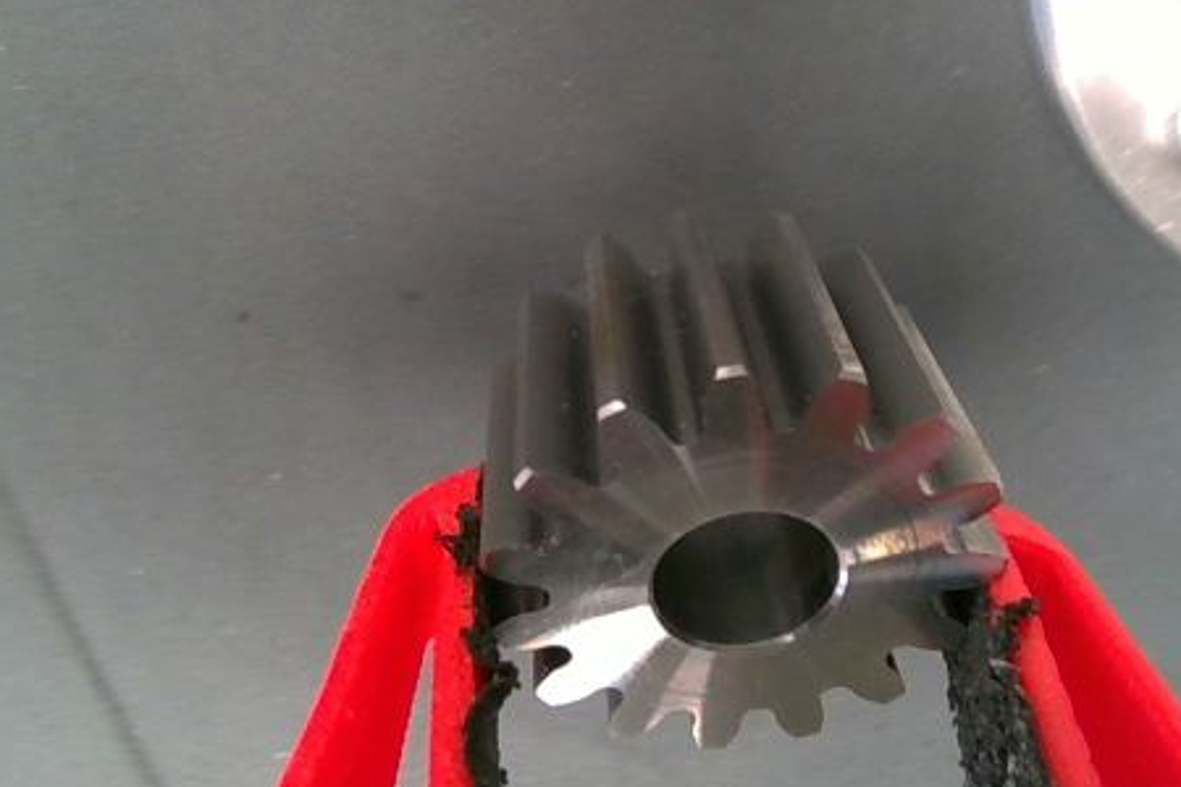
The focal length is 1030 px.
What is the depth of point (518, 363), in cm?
8.3
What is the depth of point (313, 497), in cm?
16.0
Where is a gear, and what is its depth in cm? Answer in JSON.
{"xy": [744, 481], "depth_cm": 7.5}
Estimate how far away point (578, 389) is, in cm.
8.1
